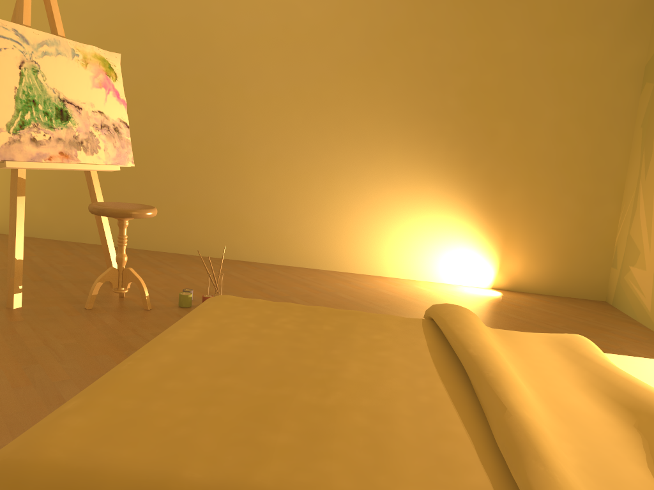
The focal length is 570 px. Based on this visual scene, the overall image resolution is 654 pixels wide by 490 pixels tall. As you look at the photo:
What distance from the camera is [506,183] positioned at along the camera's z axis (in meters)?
4.42

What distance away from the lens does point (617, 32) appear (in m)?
4.19

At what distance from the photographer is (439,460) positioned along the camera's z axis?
91 centimetres

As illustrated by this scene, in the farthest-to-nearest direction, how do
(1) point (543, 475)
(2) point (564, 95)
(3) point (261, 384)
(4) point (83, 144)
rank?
(2) point (564, 95)
(4) point (83, 144)
(3) point (261, 384)
(1) point (543, 475)

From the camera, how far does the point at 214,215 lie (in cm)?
471

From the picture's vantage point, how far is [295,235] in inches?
183

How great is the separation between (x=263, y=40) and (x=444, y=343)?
11.7 ft

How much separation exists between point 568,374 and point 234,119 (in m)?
3.72

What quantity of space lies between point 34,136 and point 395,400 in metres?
2.64

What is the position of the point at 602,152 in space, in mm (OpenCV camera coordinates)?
(2099, -703, 4313)

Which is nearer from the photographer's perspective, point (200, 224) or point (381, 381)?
point (381, 381)

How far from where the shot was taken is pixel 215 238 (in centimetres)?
474

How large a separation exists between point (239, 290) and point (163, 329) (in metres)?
0.97

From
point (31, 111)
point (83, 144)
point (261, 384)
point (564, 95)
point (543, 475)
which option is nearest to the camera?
point (543, 475)

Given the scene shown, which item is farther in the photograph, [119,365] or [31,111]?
[31,111]

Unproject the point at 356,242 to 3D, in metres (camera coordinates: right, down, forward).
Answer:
(0.24, -0.02, 4.61)

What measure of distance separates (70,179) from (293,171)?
1919 millimetres

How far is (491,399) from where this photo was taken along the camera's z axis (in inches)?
41.5

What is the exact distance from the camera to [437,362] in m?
1.38

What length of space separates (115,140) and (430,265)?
2526 mm

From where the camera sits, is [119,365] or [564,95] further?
[564,95]

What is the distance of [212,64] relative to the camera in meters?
4.55

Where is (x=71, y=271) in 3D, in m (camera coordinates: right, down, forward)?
(-1.71, 0.18, 3.80)
